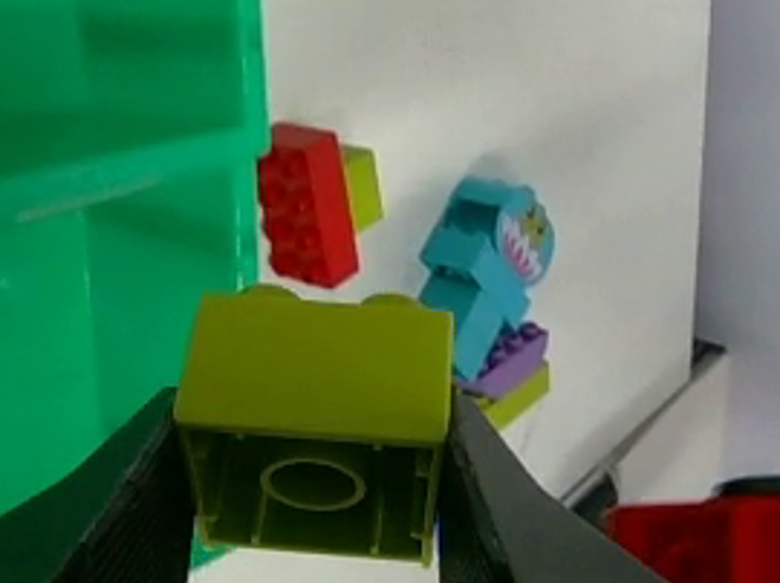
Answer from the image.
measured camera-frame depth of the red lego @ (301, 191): 44.6 cm.
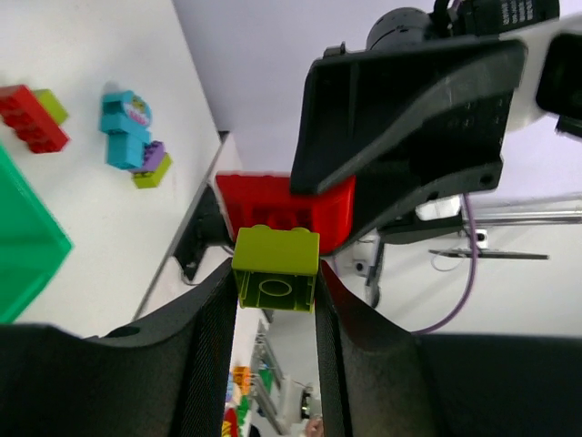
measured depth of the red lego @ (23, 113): 31.9 cm.
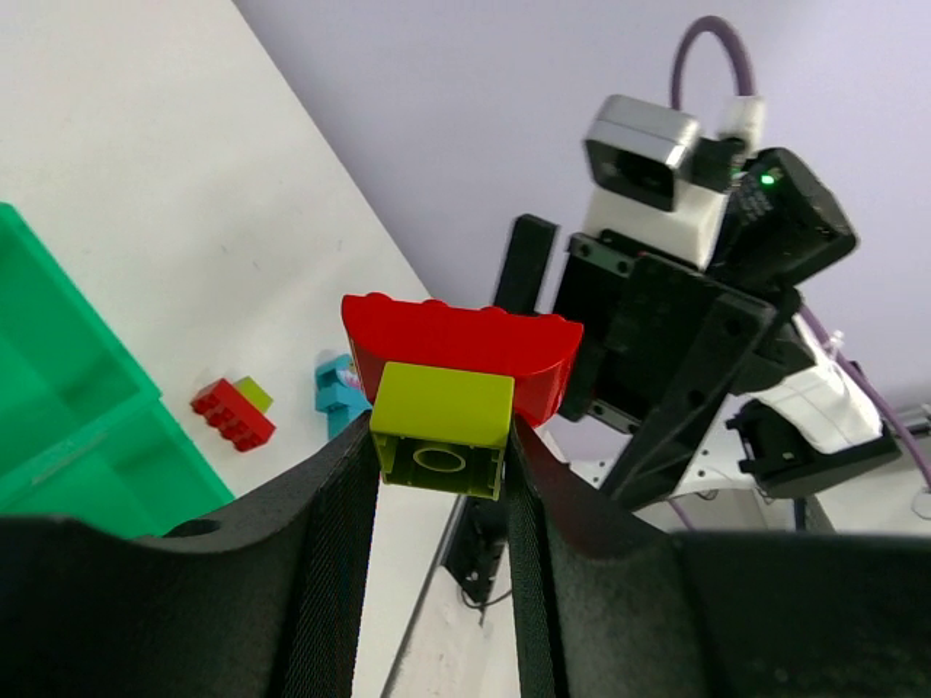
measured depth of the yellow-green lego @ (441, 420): 12.9 cm.
